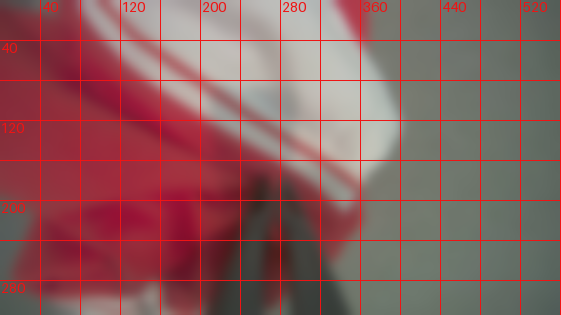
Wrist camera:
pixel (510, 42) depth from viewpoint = 0.164 m
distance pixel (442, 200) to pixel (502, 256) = 0.102 m
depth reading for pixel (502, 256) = 0.193 m
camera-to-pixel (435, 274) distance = 0.186 m
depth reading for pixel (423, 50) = 0.155 m
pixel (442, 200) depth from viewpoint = 0.170 m
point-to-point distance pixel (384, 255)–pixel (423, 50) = 0.161 m
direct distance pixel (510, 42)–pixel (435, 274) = 0.207 m
